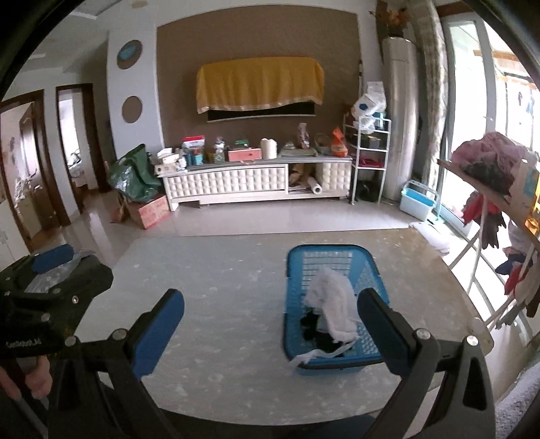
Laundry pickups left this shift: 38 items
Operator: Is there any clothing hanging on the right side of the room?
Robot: Yes, clothes are hanging on a rack there.
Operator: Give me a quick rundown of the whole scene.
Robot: It's a bright living room with a blue basket of laundry on the floor in front of the gripper. A long white cabinet covered in odds and ends runs along the back, with a cloth draped over something on the brown wall above it. Clothes are hanging on a rack by the windows on the right.
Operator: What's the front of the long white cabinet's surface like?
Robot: Padded, with a tufted pattern
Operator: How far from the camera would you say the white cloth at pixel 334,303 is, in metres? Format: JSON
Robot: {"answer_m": 0.31}
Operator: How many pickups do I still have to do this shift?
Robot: 38 items
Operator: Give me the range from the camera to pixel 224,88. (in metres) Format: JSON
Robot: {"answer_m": 1.53}
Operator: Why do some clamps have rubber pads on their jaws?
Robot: The pads improve grip and keep the jaws from marring the workpiece.
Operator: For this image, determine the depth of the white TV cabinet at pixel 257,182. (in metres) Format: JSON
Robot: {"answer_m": 1.77}
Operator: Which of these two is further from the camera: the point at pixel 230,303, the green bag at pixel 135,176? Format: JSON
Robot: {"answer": "green bag"}
